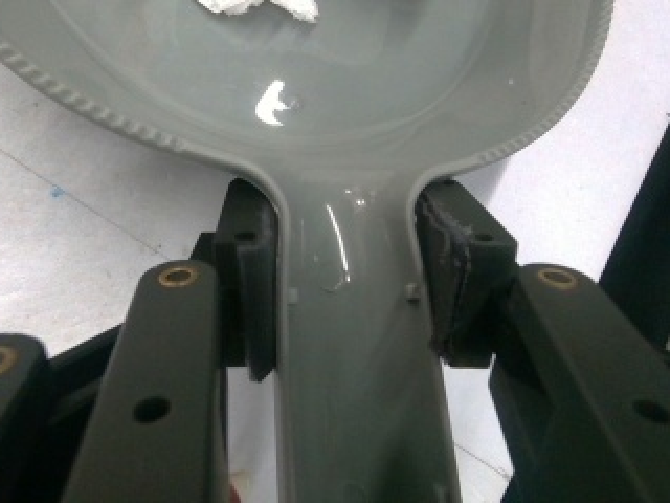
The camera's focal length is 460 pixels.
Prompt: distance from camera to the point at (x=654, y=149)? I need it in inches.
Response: 6.9 in.

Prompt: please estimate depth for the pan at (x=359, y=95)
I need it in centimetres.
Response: 13.2 cm.

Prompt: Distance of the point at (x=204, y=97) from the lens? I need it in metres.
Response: 0.118 m.

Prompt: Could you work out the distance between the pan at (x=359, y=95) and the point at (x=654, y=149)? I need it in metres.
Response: 0.121 m.

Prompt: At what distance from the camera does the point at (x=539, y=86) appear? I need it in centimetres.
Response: 12.4 cm.

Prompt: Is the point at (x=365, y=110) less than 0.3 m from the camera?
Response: Yes.

